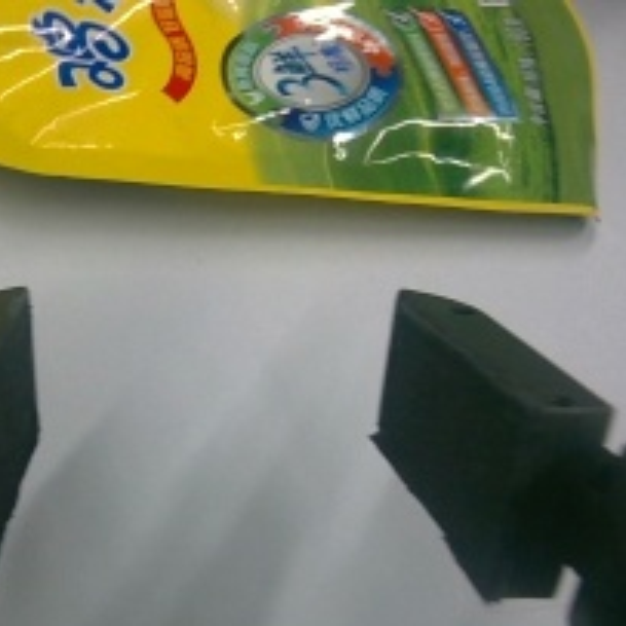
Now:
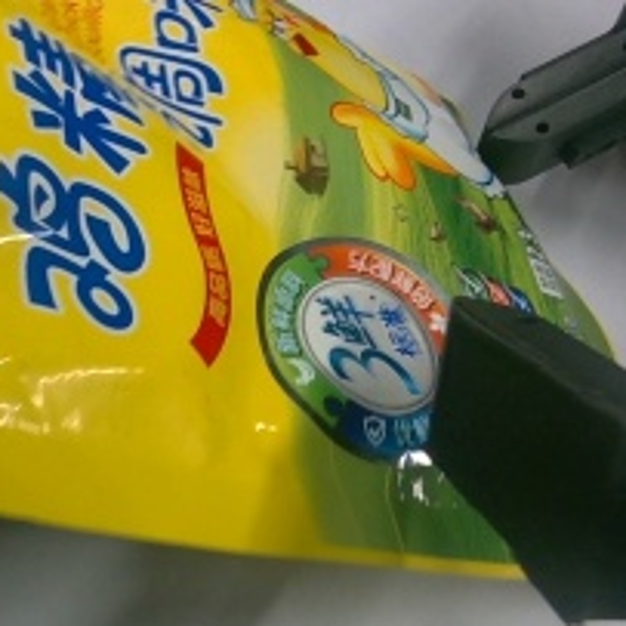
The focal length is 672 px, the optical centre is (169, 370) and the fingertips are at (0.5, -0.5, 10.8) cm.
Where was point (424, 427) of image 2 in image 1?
[351, 114]
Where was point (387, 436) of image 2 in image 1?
[320, 123]
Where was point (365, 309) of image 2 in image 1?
[308, 51]
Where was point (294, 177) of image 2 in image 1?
out of view
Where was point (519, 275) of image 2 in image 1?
[456, 2]
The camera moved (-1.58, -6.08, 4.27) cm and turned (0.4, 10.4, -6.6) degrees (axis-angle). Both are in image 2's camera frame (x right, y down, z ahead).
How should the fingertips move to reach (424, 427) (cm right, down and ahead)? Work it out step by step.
In image 1: (351, 114)
Lens distortion: small
Without the rotation = (351, 114) rotated by (-0.4, -10.4, 6.6) degrees = (251, 143)
Shift in y = 143 - 427 = -284 px
Pixels from centre = 143 - 370 = -227 px
Depth = (focal length · move down - pixels from centre · move ahead) / shift = (672 · (-6.08) - (-227) · 4.27) / (-284) = (-4085.76 - (-969.29)) / (-284) = -3116.47 / (-284) = 11.0 cm
Right of the camera = (x - centre x) · depth / focal length = (424 - 169) · 11.0 / 672 = 4.2 cm
Down from the camera = (y - centre y) · depth / focal length = (427 - 370) · 11.0 / 672 = 0.9 cm
From the fingertips = (right, down, depth) - fingertips = (4.2, 0.9, 11.0) - (0.5, -0.5, 10.8) = (3.7, 1.4, 0.2) cm
Would the fingertips close on that exact spot? maybe
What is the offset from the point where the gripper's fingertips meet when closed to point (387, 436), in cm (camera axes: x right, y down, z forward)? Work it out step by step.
In image 1: (320, 123)
Lens distortion: small
Without the rotation = (320, 123) rotated by (-0.4, -10.4, 6.6) degrees = (222, 146)
Shift in y = 146 - 436 = -290 px
Pixels from centre = 146 - 370 = -224 px
Depth = (focal length · move down - pixels from centre · move ahead) / shift = (672 · (-6.08) - (-224) · 4.27) / (-290) = (-4085.76 - (-956.48)) / (-290) = -3129.28 / (-290) = 10.8 cm
Right of the camera = (x - centre x) · depth / focal length = (387 - 169) · 10.8 / 672 = 3.5 cm
Down from the camera = (y - centre y) · depth / focal length = (436 - 370) · 10.8 / 672 = 1.1 cm
From the fingertips = (right, down, depth) - fingertips = (3.5, 1.1, 10.8) - (0.5, -0.5, 10.8) = (3.0, 1.6, 0.0) cm
Would the fingertips close on that exact spot? maybe
